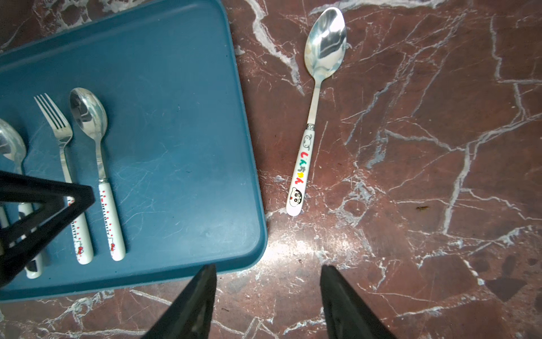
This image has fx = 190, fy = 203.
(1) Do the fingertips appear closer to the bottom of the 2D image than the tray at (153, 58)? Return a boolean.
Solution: True.
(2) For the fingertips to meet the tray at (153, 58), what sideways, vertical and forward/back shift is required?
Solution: 0.125 meters to the left, 0.094 meters up and 0.169 meters forward from the fingertips.
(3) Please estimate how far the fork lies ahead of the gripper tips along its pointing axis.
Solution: Close to 0.152 meters.
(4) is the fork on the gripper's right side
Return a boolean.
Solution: false
